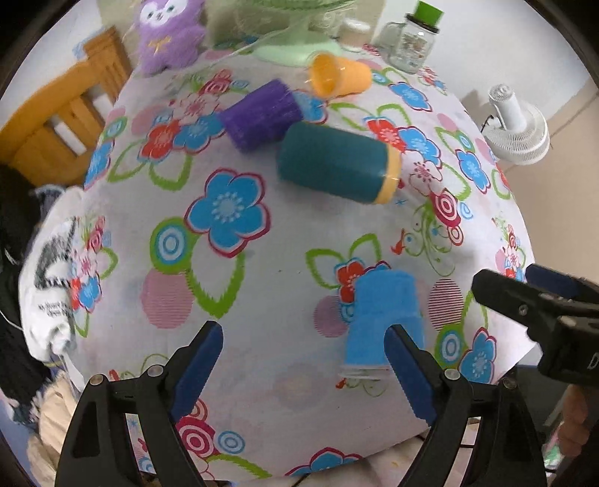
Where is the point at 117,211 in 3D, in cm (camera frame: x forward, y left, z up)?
(20.0, 21.5, 5.8)

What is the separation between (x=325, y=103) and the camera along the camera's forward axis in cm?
26.7

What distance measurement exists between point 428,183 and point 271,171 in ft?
0.651

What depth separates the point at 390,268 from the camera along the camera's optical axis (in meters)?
0.221

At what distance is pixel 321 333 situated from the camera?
0.200 m

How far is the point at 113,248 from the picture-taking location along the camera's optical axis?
19.1cm

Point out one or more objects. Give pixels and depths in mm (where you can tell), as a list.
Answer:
- purple cup [262,114]: 186 mm
- blue cup [382,318]
- orange cup [339,77]: 222 mm
- wooden chair [42,145]
- glass jar [412,41]

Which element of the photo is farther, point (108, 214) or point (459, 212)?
point (459, 212)

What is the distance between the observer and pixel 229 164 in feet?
0.749

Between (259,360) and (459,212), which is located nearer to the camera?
(259,360)

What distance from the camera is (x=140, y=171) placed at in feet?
0.704

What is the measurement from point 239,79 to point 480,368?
538 mm

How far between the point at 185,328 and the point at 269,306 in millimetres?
82

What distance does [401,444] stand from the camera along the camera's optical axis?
0.586 ft

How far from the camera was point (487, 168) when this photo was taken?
29.1 centimetres

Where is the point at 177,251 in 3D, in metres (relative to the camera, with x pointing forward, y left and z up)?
(0.201, 0.120, 0.009)

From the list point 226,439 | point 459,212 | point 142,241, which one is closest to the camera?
point 226,439

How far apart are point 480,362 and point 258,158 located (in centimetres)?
37.1
